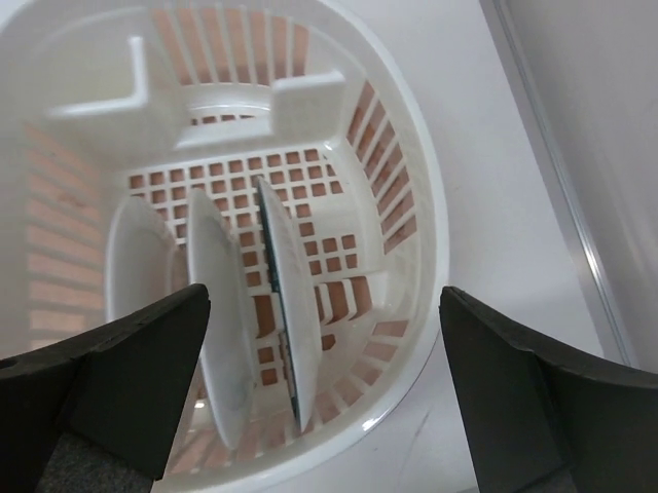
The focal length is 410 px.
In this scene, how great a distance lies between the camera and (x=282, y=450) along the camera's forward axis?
26.5 cm

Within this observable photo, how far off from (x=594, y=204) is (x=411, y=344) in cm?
37.9

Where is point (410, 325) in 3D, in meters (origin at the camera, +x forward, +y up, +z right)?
(0.305, -0.061, 0.055)

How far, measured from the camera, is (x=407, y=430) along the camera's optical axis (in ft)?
1.36

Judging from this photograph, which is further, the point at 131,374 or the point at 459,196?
the point at 459,196

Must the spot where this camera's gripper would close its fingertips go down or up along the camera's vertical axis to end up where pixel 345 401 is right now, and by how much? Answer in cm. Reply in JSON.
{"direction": "down", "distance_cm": 10.1}

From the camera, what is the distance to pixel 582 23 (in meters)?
0.50

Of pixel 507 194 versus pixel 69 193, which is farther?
pixel 507 194

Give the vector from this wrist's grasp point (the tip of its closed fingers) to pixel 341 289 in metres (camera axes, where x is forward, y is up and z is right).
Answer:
(0.246, -0.025, 0.010)

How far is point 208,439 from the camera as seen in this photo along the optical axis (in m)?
0.33

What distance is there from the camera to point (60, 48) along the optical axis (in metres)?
0.34

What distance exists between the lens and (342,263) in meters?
0.44

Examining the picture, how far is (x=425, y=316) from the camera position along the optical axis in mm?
284

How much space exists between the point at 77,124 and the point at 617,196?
593 millimetres

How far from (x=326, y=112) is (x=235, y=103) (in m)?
0.12

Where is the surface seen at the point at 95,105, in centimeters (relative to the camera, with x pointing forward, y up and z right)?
(35.6, 12.3, -21.6)

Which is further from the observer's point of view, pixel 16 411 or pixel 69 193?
pixel 69 193

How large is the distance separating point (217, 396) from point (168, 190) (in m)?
0.29

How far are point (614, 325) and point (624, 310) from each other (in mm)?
22

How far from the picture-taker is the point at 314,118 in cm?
43.1

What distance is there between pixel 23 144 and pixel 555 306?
0.54 metres

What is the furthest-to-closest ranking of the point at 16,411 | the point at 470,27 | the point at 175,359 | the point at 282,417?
the point at 470,27 → the point at 282,417 → the point at 175,359 → the point at 16,411

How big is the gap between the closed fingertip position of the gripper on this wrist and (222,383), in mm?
123

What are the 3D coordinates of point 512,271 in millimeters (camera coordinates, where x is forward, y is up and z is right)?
(466, -32, 202)

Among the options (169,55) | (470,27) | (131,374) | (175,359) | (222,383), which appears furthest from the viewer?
(470,27)

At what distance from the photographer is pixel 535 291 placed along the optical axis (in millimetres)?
462

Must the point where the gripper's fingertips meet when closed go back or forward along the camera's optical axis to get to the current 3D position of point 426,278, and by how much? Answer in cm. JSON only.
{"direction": "forward", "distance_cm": 15.3}
